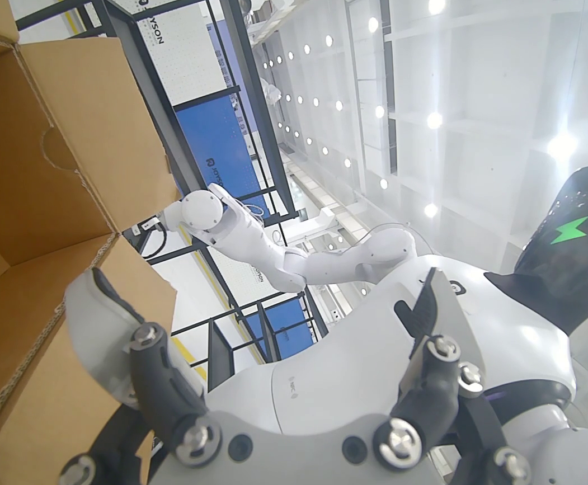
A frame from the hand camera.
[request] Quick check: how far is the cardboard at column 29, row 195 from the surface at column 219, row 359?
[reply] 58.6 in
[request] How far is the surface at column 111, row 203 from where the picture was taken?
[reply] 14.2 in
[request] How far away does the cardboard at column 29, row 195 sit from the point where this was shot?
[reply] 12.4 in
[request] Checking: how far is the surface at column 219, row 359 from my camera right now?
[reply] 62.4 in
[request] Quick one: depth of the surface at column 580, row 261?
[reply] 14.5 in
